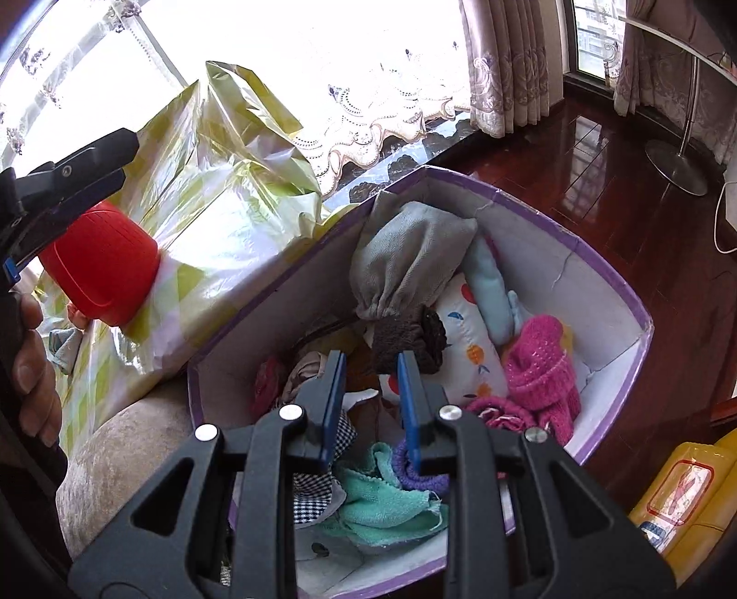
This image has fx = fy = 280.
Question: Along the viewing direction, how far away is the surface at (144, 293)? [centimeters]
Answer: 26.1

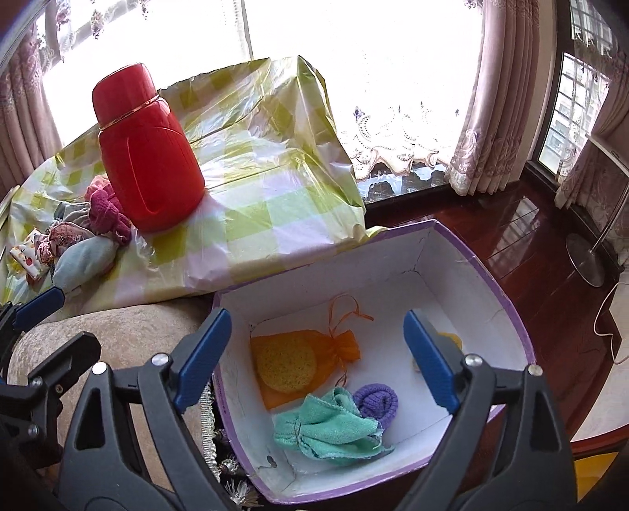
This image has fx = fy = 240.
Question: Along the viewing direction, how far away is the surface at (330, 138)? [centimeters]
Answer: 32.1

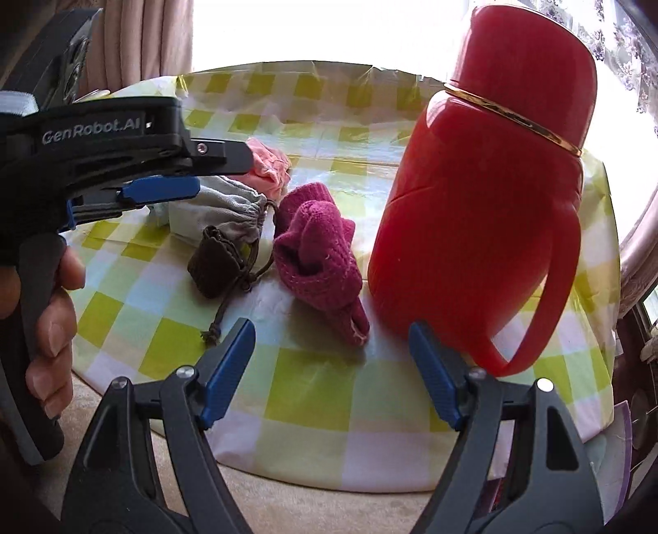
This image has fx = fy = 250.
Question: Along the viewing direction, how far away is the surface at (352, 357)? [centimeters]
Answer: 17.5

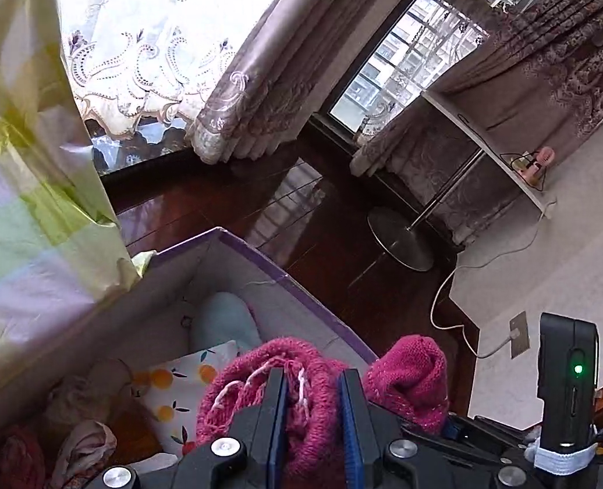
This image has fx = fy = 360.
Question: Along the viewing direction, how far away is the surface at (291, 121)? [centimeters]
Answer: 142.7

